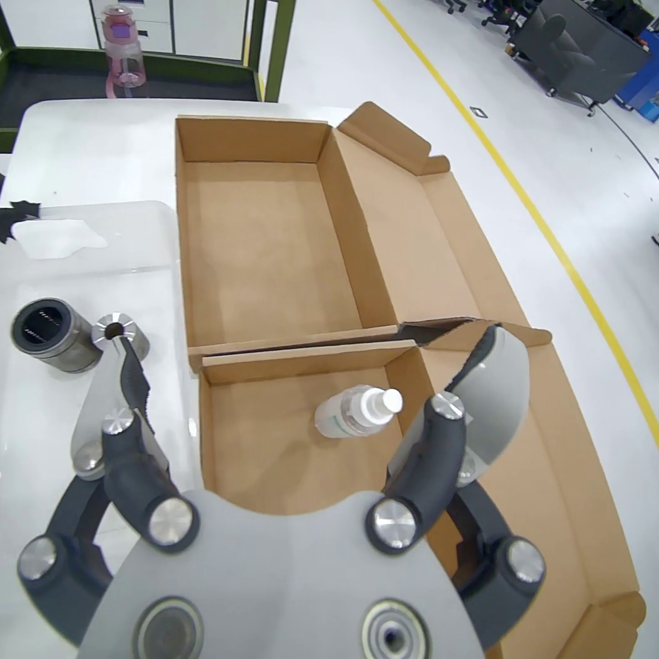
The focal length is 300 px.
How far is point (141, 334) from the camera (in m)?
0.298
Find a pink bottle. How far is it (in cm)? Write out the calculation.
Position in the image: (122, 42)
Edge pixels: (105, 51), (141, 48)
Span in pixels = sqrt((141 - 105)**2 + (51 - 48)**2) = 36 px
Physical span ~ 7.4 cm
Distance = focal length * physical span / span in pixels = 300 * 7.4 / 36 = 61.7 cm
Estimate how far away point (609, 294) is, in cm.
146.2
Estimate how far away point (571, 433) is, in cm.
35.9
